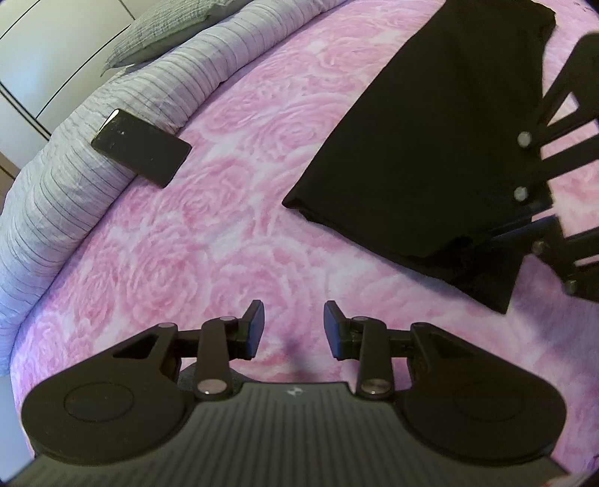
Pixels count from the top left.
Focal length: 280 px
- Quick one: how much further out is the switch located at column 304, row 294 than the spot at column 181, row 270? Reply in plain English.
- I can't spot any switch.
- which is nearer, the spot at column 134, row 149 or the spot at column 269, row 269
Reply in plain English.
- The nearer one is the spot at column 269, row 269.
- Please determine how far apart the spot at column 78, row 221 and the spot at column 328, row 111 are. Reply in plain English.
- I get 404 mm.
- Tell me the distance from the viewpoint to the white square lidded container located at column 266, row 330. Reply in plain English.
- I can't see the white square lidded container here.
